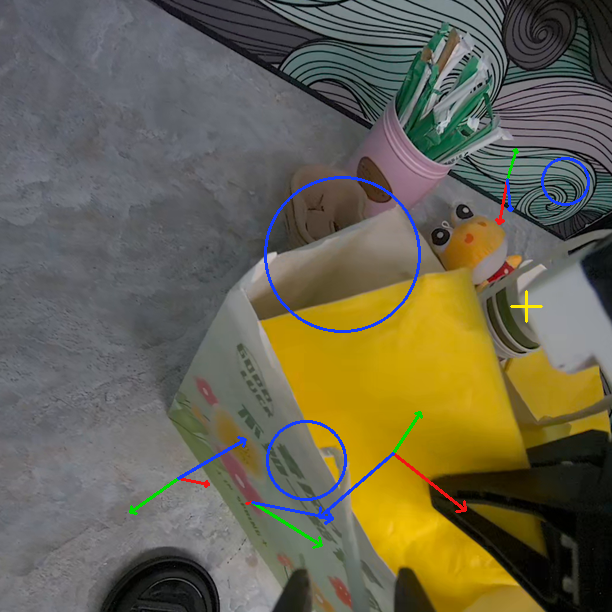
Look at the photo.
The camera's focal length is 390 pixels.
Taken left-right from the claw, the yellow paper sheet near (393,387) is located 2.1 centimetres right.
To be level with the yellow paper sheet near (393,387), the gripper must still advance 9.5 centimetres.
